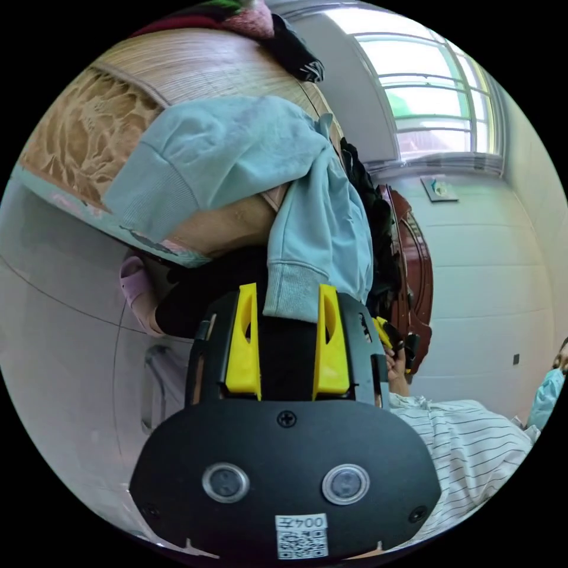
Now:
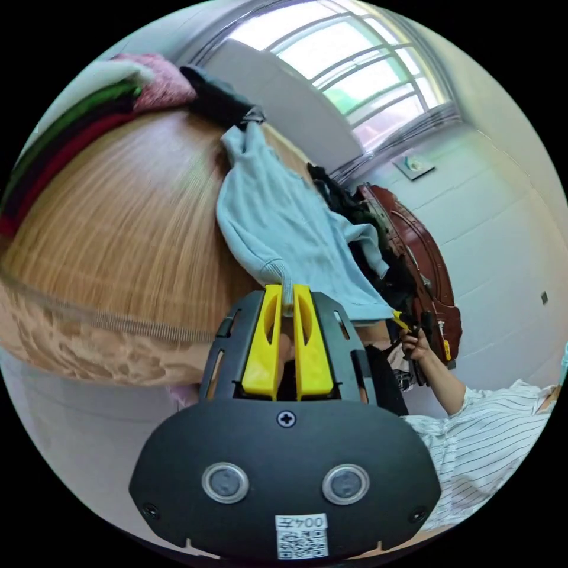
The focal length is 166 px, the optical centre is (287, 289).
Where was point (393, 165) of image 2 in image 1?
[419, 182]
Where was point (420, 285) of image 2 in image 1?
[403, 292]
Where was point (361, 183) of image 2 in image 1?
[383, 183]
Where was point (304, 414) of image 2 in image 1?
on the gripper
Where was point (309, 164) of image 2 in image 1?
[343, 139]
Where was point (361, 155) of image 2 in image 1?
[394, 160]
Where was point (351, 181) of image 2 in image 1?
[375, 179]
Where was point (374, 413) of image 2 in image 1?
on the gripper
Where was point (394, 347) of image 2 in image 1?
hidden
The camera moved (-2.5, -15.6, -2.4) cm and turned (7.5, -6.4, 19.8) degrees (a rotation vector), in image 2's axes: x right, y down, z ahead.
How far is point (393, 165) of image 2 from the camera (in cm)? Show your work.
Same point in image 1: (419, 182)
Lens distortion: too large to triangulate
Estimated depth ~ 164.0 cm
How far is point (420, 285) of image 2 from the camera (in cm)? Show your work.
Same point in image 1: (403, 292)
Lens distortion: too large to triangulate
Estimated depth ~ 119.0 cm
